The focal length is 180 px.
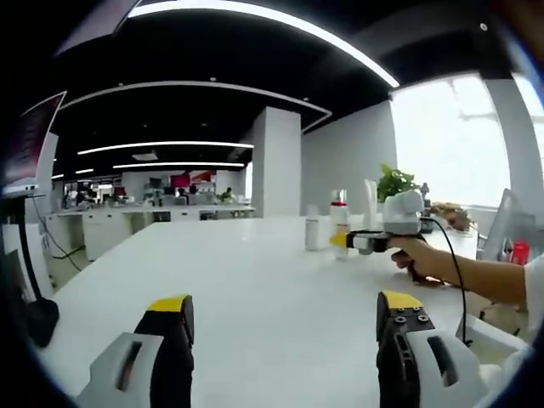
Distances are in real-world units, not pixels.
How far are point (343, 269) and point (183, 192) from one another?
472.9 cm

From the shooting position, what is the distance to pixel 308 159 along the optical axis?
4100 millimetres

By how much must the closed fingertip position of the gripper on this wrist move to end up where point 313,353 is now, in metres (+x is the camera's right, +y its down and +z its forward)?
(0.032, 0.078, 0.003)

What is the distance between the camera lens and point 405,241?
0.25m

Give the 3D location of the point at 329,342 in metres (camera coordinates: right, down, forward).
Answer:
(0.048, 0.127, 0.141)

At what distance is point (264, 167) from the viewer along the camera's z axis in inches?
112.18

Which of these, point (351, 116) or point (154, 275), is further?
point (351, 116)

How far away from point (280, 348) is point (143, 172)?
6.21 m

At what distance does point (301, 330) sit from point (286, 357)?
0.144 feet

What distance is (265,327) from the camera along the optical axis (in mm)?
168

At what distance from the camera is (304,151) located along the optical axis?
421.2 centimetres

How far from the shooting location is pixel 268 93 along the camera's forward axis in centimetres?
240.0

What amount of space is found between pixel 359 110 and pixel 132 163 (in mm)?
6307

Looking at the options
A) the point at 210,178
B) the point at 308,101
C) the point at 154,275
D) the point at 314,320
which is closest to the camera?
the point at 314,320

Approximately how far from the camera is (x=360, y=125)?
2.58m

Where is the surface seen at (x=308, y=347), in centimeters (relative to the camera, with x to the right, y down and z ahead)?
(2.6, 12.7, 13.7)

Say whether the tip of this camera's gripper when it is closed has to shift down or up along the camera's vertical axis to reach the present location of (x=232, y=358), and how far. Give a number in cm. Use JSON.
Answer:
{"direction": "down", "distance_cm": 7.8}

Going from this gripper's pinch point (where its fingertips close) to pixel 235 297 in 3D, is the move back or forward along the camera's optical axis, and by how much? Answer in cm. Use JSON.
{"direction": "forward", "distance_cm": 10.6}

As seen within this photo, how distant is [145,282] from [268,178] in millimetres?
2750

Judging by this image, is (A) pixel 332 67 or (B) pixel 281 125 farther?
(B) pixel 281 125

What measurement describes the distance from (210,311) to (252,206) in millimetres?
3138

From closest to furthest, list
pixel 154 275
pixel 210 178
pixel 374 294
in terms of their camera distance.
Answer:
1. pixel 374 294
2. pixel 154 275
3. pixel 210 178

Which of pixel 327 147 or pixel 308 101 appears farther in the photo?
pixel 327 147

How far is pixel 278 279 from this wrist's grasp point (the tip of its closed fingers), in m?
0.18

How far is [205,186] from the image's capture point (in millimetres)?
4726

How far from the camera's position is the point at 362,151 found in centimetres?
261.4

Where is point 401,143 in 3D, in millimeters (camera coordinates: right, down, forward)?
(1643, -970, 1908)
